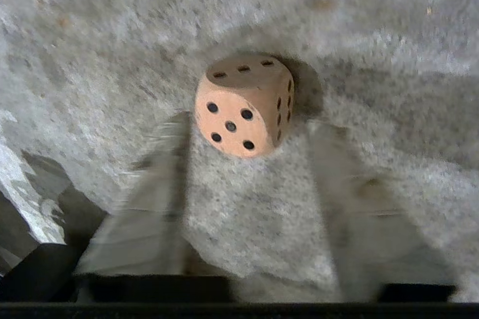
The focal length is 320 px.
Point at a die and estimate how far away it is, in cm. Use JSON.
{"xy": [242, 104], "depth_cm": 17.1}
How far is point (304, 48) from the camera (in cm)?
18.9
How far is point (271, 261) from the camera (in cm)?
34.9
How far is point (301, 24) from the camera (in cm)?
18.1
